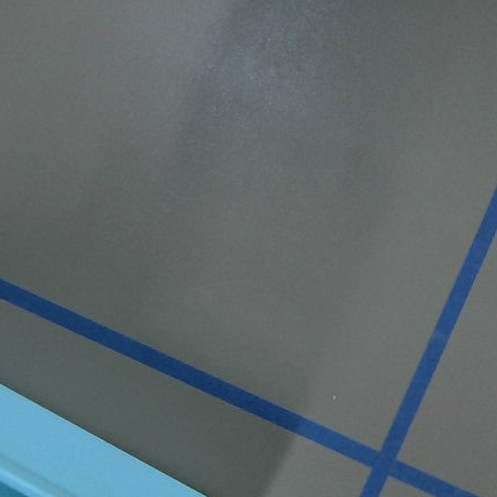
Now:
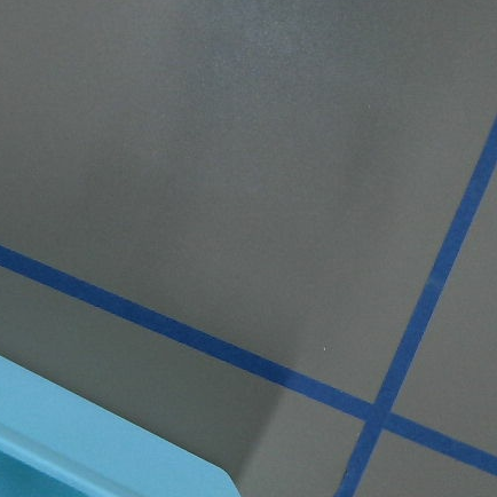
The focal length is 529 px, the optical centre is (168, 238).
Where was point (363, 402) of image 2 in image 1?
[370, 449]
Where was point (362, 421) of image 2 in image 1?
[369, 468]
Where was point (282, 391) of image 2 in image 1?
[292, 436]
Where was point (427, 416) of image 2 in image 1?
[431, 464]
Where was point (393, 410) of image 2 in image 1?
[399, 458]
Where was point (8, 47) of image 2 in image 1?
[41, 105]
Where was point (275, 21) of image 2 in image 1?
[292, 86]
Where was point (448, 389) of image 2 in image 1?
[451, 439]
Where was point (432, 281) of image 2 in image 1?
[437, 334]
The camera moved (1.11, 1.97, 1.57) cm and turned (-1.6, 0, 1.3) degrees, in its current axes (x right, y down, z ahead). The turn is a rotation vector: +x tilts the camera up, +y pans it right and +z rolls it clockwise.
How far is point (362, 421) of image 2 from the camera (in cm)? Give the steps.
Same point in image 1: (369, 468)
Lens distortion: small
Corrected for the turn = (369, 468) rotated by (1.6, 0, -1.3) degrees = (372, 446)
Parallax in y = 446 − 421 = 25 px
Pixels from centre = 446 − 238 = 208 px
Depth = (focal length × move down − pixels from centre × move ahead) ÷ parallax = (529 × 1.97 − 208 × 1.57) ÷ 25 = (1042.13 − 326.56) ÷ 25 = 715.57 ÷ 25 = 28.6 cm
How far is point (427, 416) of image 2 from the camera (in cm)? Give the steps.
Same point in image 1: (431, 464)
Lens distortion: small
Corrected for the turn = (431, 464) rotated by (1.6, 0, -1.3) degrees = (433, 441)
Parallax in y = 441 − 416 = 25 px
Pixels from centre = 441 − 238 = 203 px
Depth = (focal length × move down − pixels from centre × move ahead) ÷ parallax = (529 × 1.97 − 203 × 1.57) ÷ 25 = (1042.13 − 318.71) ÷ 25 = 723.42 ÷ 25 = 28.9 cm
